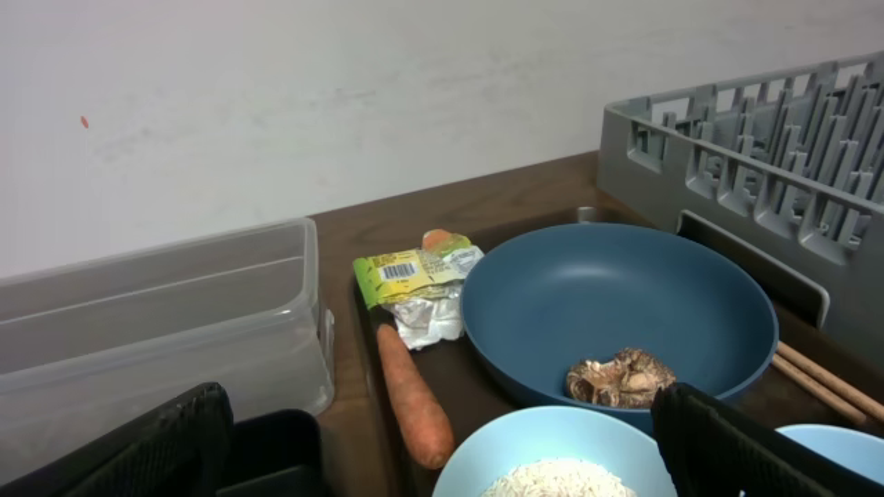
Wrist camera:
Seen from the wrist camera, if a straight sideways move brings the gripper against the light blue cup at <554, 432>, which side of the light blue cup, left or right, gets touched?
=> Left.
With the camera turning rightward, would whatever is at the centre of the current view leave the shot later or earlier than the dark blue bowl at <584, 290>?
=> Earlier.
